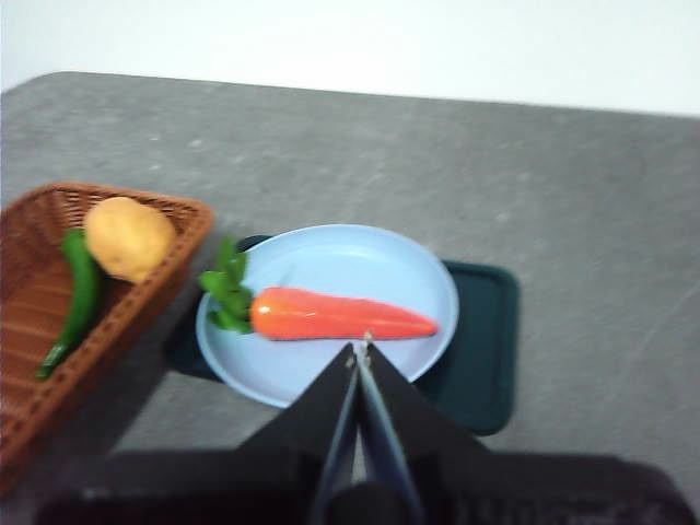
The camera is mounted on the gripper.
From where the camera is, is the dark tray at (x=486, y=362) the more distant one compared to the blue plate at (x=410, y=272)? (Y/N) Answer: N
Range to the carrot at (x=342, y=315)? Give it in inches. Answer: 14.4 in
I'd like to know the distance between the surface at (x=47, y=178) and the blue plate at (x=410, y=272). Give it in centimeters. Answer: 47.9 cm
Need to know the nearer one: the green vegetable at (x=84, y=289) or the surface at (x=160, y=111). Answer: The green vegetable at (x=84, y=289)
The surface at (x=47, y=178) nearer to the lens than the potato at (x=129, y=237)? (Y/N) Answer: N
